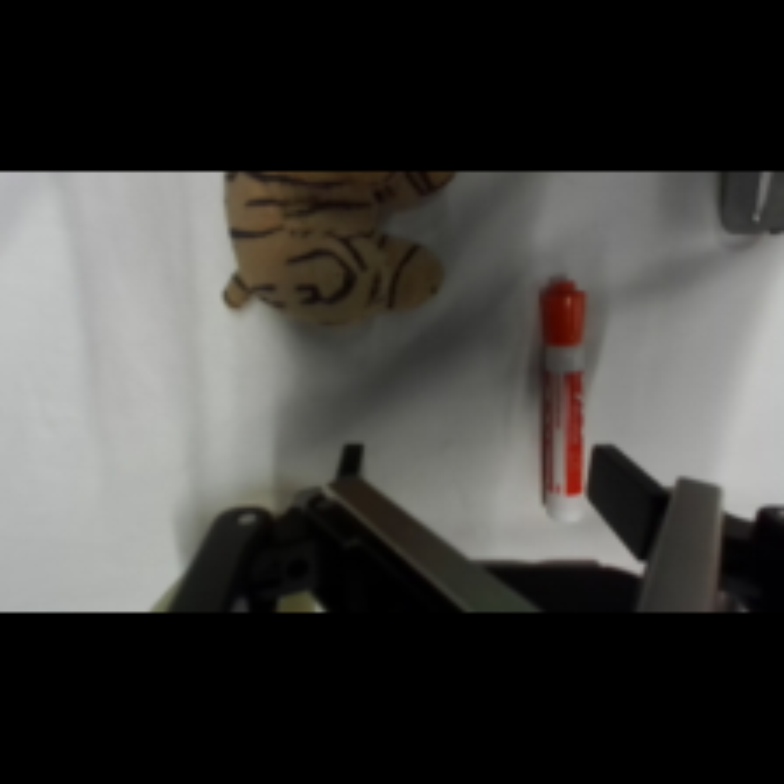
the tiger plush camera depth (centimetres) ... 13.1
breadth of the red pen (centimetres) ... 1.8
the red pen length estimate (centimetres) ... 12.7
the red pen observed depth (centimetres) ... 21.2
